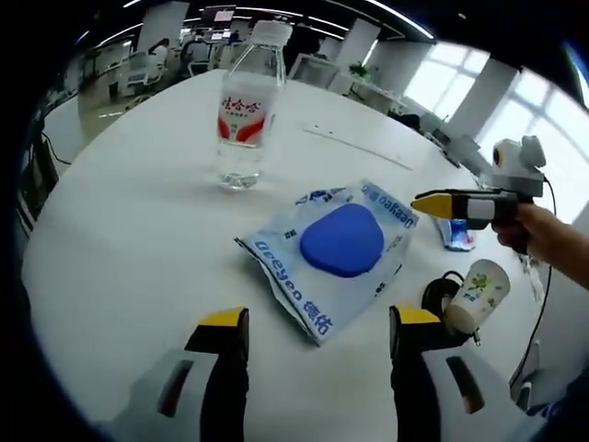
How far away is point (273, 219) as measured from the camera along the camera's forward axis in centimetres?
18.9

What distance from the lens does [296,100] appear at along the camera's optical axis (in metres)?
0.488

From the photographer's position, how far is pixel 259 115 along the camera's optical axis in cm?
13.8

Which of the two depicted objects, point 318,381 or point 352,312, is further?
point 352,312

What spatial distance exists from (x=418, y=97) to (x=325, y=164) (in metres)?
4.208

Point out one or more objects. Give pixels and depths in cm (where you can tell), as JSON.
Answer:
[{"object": "paper cup", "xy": [474, 293], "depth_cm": 15.7}, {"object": "small blue packet", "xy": [457, 235], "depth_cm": 30.8}, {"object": "power strip", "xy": [359, 147], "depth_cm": 39.5}, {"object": "clear water bottle", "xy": [244, 110]}, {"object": "black cable coil", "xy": [434, 293]}, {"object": "table", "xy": [110, 239]}]

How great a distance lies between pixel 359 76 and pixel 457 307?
12.093 feet

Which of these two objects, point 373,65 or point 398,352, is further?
point 373,65

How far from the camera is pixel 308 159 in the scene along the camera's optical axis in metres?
0.293

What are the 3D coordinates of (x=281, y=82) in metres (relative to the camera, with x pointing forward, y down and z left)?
(0.131, -0.123, 0.027)

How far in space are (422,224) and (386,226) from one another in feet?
0.375

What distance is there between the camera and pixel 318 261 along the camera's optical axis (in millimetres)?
172

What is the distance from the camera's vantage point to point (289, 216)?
19.4 centimetres

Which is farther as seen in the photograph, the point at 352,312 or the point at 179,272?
the point at 352,312

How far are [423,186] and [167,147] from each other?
1.702ft

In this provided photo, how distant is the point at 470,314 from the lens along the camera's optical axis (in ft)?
0.477

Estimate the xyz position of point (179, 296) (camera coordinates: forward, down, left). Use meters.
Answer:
(0.119, 0.054, 0.105)

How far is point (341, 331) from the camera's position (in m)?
0.148
